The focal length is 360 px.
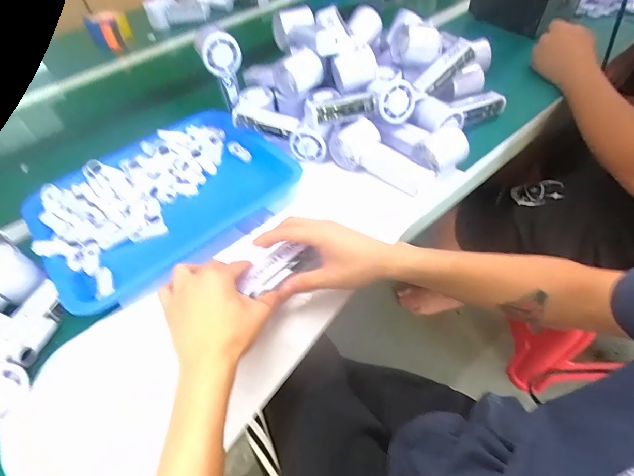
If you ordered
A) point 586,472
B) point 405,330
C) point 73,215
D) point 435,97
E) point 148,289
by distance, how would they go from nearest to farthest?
point 586,472, point 148,289, point 73,215, point 435,97, point 405,330

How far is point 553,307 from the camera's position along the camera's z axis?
1.209 feet

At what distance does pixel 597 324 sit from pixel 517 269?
9.0 centimetres

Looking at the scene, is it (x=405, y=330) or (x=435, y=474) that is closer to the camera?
(x=435, y=474)

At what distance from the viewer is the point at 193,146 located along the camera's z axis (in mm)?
581

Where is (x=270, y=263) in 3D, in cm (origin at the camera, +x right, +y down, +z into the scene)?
(-5.1, 2.7, 39.8)

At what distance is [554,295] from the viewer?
36.4cm

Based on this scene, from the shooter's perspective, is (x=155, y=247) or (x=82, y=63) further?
(x=82, y=63)

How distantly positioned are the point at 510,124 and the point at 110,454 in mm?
819

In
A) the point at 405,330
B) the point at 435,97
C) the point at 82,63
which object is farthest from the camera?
the point at 405,330

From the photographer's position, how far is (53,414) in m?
0.356

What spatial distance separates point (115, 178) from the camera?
0.533 m

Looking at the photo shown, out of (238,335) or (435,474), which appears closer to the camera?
(238,335)

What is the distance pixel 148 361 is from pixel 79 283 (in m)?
0.132

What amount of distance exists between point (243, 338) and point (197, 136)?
40.3 centimetres

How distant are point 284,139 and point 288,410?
1.225ft

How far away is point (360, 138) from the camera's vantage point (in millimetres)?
519

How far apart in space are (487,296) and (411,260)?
3.62 inches

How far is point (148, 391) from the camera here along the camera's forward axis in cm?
39.7

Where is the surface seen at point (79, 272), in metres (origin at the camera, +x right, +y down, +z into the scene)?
(-0.293, 0.042, 0.450)

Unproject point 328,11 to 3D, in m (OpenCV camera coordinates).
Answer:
(0.018, -0.350, 0.562)

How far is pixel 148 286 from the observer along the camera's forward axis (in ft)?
1.440

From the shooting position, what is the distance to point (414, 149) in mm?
516
